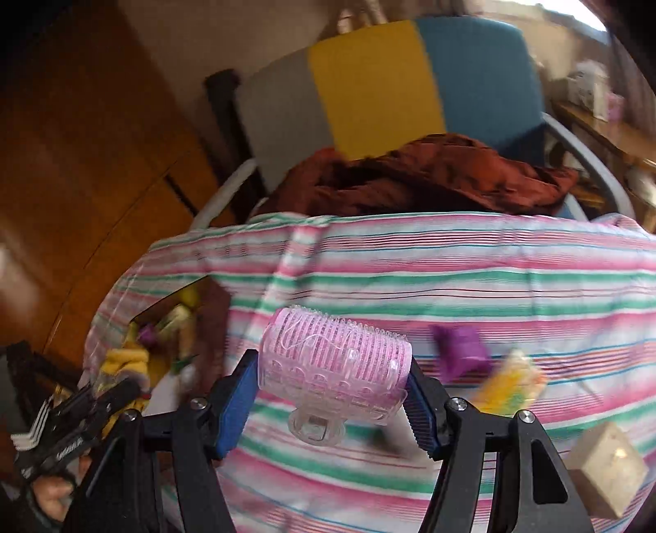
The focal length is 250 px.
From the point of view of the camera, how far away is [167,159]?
1.008 meters

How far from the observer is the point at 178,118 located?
3.310 feet

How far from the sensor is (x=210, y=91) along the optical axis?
81.0cm

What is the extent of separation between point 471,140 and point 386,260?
0.344m

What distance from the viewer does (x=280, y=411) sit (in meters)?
0.245

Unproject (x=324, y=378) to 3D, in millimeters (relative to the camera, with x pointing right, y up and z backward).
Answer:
(-1, -34, -91)

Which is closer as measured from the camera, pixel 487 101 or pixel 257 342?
pixel 257 342

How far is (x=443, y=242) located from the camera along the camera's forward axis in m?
0.308

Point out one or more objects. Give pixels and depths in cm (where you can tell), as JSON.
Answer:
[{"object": "yellow-green packet", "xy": [512, 381], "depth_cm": 16.5}, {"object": "beige block", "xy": [606, 471]}, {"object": "striped cloth", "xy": [451, 279], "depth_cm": 27.1}, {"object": "pink hair roller", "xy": [334, 361], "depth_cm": 9.1}, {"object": "rust-brown garment", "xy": [431, 172], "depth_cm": 40.0}]

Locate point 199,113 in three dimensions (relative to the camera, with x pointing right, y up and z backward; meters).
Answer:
(-0.725, 0.986, -1.045)

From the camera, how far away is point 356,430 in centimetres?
20.9

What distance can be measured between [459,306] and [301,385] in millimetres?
219

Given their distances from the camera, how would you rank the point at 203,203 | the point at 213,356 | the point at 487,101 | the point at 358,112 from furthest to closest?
the point at 203,203 → the point at 358,112 → the point at 487,101 → the point at 213,356

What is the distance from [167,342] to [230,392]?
14.62 inches

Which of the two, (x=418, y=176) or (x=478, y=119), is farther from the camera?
(x=478, y=119)

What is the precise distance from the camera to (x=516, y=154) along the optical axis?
563 mm

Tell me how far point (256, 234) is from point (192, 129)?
1.217 m

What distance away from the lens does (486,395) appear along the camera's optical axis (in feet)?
0.558
